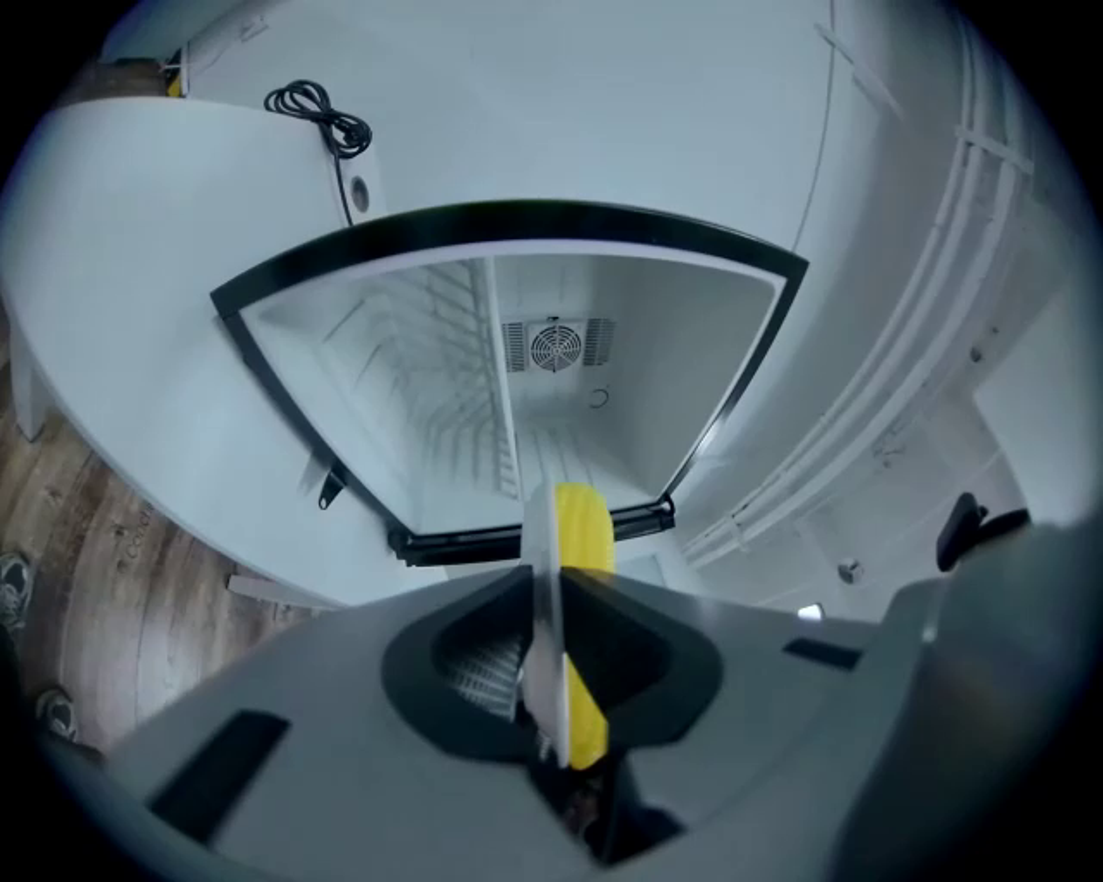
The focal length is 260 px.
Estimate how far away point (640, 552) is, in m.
2.611
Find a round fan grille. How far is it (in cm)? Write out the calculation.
Position in the image: (557, 347)
Endpoints: (532, 359), (578, 336)
Size in the image = √((578 - 532)² + (359 - 336)²) = 51 px
Actual size ≈ 8.1 cm
Depth = focal length × actual size / size in the image = 260 × 8.1 / 51 = 41.3 cm
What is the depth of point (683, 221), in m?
0.119
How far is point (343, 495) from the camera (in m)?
0.266
